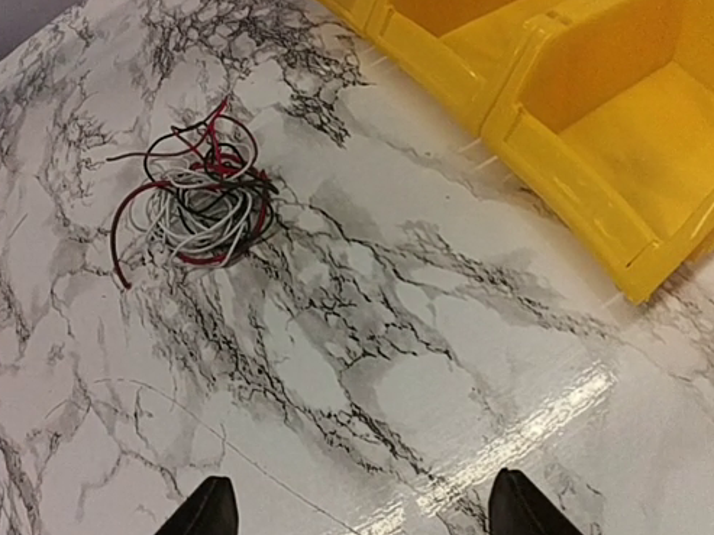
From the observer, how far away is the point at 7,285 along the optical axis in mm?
335

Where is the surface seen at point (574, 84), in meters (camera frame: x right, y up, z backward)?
(0.118, 0.099, -0.242)

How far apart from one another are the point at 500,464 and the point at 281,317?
0.13 m

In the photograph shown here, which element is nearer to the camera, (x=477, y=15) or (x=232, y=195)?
(x=232, y=195)

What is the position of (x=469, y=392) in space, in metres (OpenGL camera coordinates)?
(0.052, -0.058, -0.222)

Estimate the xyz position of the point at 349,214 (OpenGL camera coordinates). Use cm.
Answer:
(-0.4, 3.0, -28.3)

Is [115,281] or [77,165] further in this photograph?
[77,165]

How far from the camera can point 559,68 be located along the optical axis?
22.4 cm

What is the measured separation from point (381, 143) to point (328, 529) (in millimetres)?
220

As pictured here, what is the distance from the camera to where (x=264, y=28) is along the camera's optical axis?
0.40m

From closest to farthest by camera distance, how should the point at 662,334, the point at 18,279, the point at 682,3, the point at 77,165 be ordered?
1. the point at 662,334
2. the point at 682,3
3. the point at 18,279
4. the point at 77,165

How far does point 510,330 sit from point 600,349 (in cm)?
4.5

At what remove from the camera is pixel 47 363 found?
28.9 cm

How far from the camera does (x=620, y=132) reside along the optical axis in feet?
0.85

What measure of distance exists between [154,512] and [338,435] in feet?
0.36

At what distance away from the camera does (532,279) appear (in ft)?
0.79

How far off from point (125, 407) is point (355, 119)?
0.751 ft

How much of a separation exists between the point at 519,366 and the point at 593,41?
170mm

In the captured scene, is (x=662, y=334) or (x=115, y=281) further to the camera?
(x=115, y=281)

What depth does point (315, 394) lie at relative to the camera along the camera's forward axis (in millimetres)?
240

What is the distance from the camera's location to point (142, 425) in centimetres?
25.3

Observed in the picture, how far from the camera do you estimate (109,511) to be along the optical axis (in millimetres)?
233

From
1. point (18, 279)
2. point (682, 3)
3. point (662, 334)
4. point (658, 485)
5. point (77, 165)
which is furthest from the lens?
point (77, 165)
